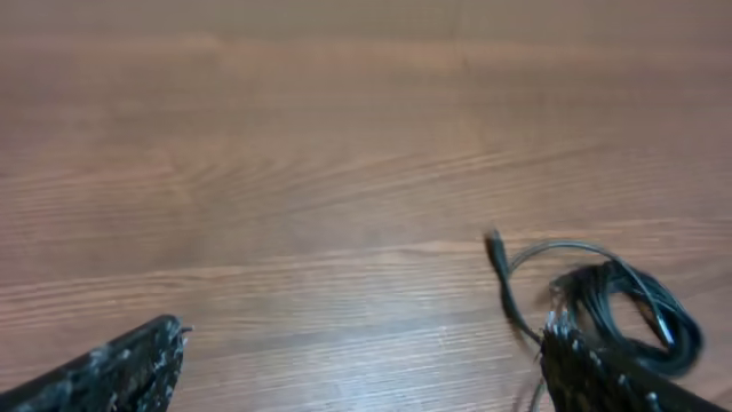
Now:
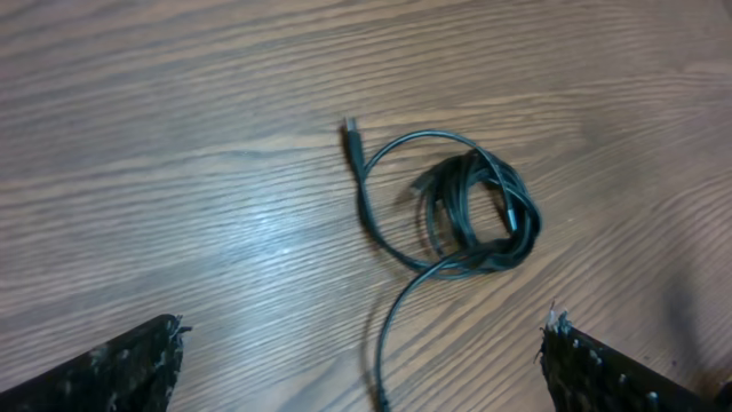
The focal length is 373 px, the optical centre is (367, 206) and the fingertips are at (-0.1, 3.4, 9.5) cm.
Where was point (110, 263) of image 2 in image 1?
[319, 317]
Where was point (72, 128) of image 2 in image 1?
[308, 229]
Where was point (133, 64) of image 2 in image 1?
[344, 193]
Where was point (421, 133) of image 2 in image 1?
[560, 243]
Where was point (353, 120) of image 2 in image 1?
[497, 232]
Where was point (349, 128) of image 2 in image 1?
[494, 238]
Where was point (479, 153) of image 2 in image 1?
[617, 264]
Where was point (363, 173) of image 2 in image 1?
[506, 274]
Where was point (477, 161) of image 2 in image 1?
[615, 271]
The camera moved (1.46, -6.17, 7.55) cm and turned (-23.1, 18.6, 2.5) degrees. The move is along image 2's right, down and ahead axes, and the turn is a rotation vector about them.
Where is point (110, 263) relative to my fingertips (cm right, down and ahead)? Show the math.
Match in image 1: (319, 317)
Lens distortion: small
Corrected for the turn = (319, 317) rotated by (23.1, -18.6, -2.5) degrees = (191, 170)
Shift in y = 170 − 263 = -93 px
Pixels from centre = 170 − 206 = -36 px
Depth = (focal length × move down − pixels from centre × move ahead) ÷ shift = (373 × (-6.17) − (-36) × 7.55) ÷ (-93) = (-2301.41 − (-271.8)) ÷ (-93) = -2029.61 ÷ (-93) = 21.8 cm
Right of the camera ≈ -15.2 cm
Down from the camera ≈ 3.4 cm
Offset = (right, down, depth) − fingertips = (-15.2, 3.4, 21.8) − (-0.1, 3.4, 9.5) = (-15.1, 0.0, 12.3) cm
Would closing now pinch that exact spot? no
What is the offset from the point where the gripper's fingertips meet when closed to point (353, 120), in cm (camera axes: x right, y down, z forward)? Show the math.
Match in image 1: (497, 232)
Lens distortion: small
Corrected for the turn = (497, 232) rotated by (23.1, -18.6, -2.5) degrees = (371, 75)
Shift in y = 75 − 120 = -45 px
Pixels from centre = 75 − 206 = -131 px
Depth = (focal length × move down − pixels from centre × move ahead) ÷ shift = (373 × (-6.17) − (-131) × 7.55) ÷ (-45) = (-2301.41 − (-989.05)) ÷ (-45) = -1312.36 ÷ (-45) = 29.2 cm
Right of the camera = (x − centre x) × depth ÷ focal length = (353 − 367) × 29.2 ÷ 373 = -1.1 cm
Down from the camera = (y − centre y) × depth ÷ focal length = (120 − 206) × 29.2 ÷ 373 = -6.7 cm
Offset = (right, down, depth) − fingertips = (-1.1, -6.7, 29.2) − (-0.1, 3.4, 9.5) = (-1.0, -10.1, 19.7) cm
Would closing now pinch that exact spot? no
